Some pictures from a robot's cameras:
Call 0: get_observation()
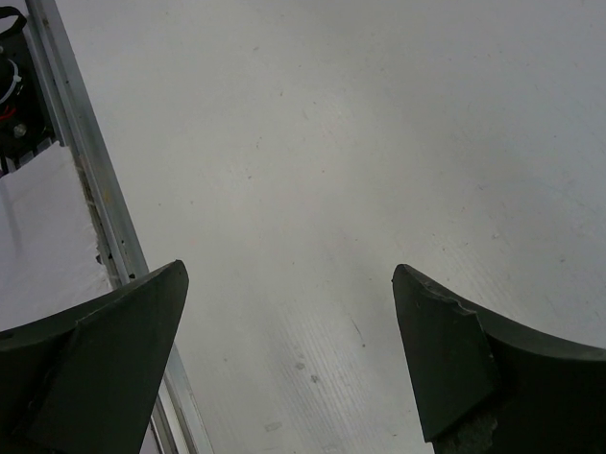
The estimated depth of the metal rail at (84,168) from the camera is 0.437 m.
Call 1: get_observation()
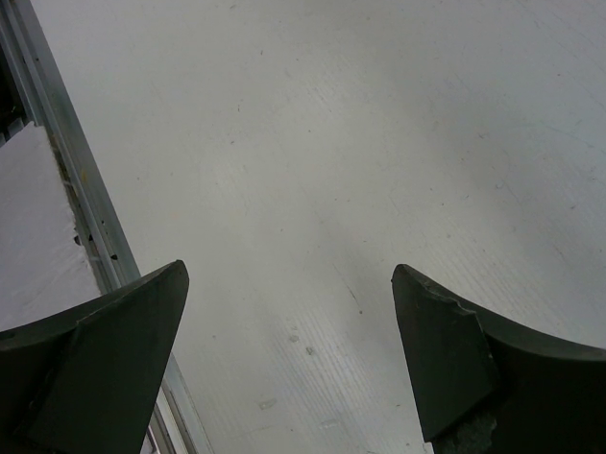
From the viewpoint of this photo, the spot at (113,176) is 0.374 m away.
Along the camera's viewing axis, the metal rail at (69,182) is 0.394 m out.
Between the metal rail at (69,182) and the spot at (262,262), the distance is 0.242 m.
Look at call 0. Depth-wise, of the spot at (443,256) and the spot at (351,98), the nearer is the spot at (443,256).
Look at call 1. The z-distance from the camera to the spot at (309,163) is 0.312 m.
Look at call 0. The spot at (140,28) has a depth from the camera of 0.462 m.
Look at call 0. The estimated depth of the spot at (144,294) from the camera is 0.111 m.
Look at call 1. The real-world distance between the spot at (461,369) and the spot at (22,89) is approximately 0.557 m.
